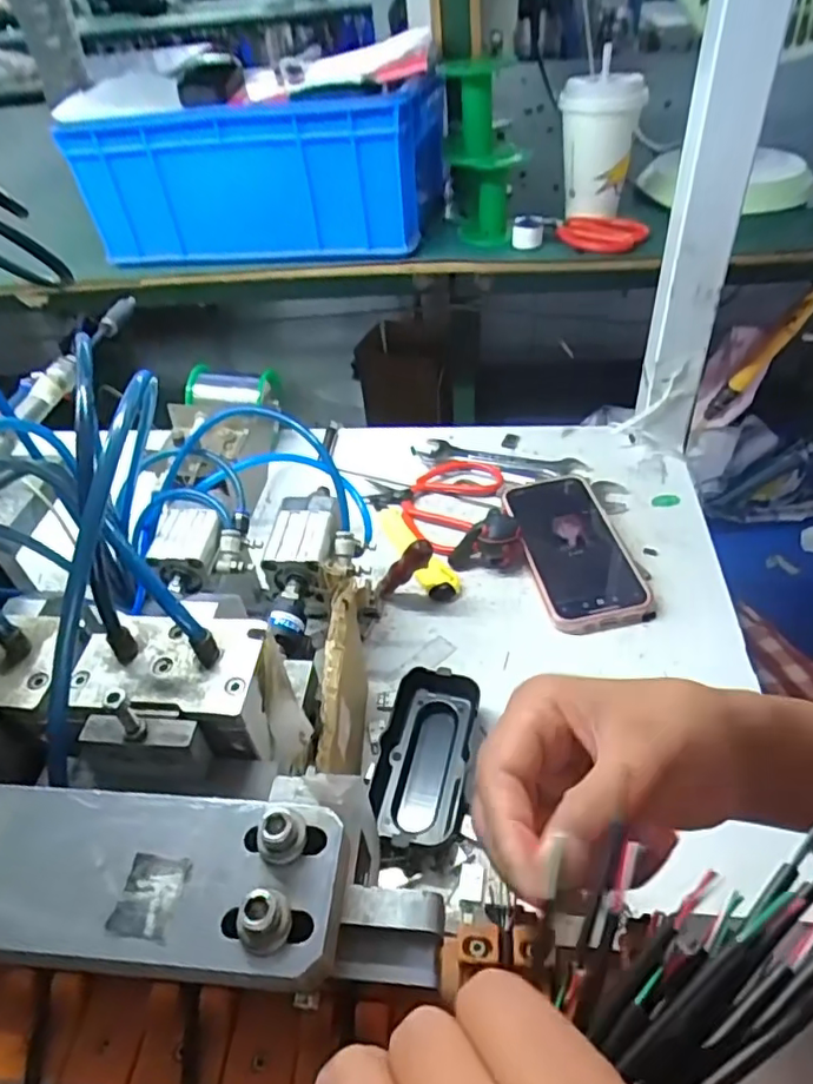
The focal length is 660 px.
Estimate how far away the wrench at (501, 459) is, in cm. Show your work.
Edge pixels: (410, 449), (589, 470)
Actual size parallel to the image plane ≈ 16.8 cm
Size in the image = √((589 - 410)² + (470 - 449)²) = 180 px
Depth = focal length · actual size / size in the image = 660 · 16.8 / 180 = 61.6 cm
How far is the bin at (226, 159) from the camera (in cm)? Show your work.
Edge pixels: (56, 146), (444, 128)
Actual size parallel to the image plane ≈ 39.1 cm
Size in the image = √((444 - 56)² + (146 - 128)²) = 388 px
Depth = focal length · actual size / size in the image = 660 · 39.1 / 388 = 66.5 cm
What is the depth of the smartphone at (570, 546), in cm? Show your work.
Edge pixels: (552, 479), (612, 628)
Actual size parallel to the image plane ≈ 12.8 cm
Size in the image = √((612 - 552)² + (628 - 479)²) = 161 px
Depth = focal length · actual size / size in the image = 660 · 12.8 / 161 = 52.5 cm
